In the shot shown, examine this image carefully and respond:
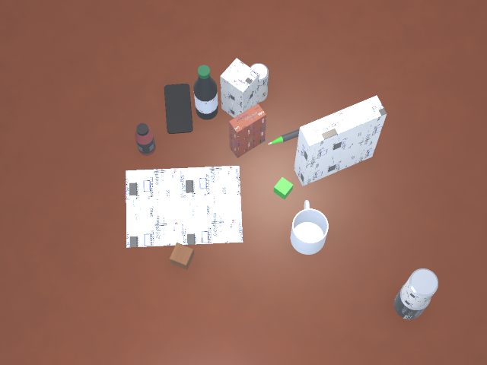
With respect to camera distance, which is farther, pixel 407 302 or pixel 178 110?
pixel 178 110

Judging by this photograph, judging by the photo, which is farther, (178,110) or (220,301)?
(178,110)

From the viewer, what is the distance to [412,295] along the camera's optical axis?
2204 millimetres

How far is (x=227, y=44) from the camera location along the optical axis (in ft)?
8.716

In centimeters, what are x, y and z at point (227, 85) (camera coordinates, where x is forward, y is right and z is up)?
(242.4, -4.1, 24.4)

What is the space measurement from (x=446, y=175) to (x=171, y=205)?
28.42 inches

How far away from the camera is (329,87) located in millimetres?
2611

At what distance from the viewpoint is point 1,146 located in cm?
255.0

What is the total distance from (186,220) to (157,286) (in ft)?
0.616

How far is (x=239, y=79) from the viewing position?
2401mm

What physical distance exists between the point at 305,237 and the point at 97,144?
23.74 inches

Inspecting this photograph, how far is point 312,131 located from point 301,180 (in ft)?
0.835

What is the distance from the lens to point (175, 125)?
2563 millimetres

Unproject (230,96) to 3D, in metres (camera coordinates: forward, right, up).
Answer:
(2.474, -0.034, 0.220)

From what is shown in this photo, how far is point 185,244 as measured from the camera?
2457 mm

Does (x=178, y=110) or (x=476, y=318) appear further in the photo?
(x=178, y=110)

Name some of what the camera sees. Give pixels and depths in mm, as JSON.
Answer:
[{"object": "bottle", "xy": [144, 139], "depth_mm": 2451}, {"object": "box", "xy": [239, 88], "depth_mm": 2393}]

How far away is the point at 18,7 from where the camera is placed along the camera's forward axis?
2696mm
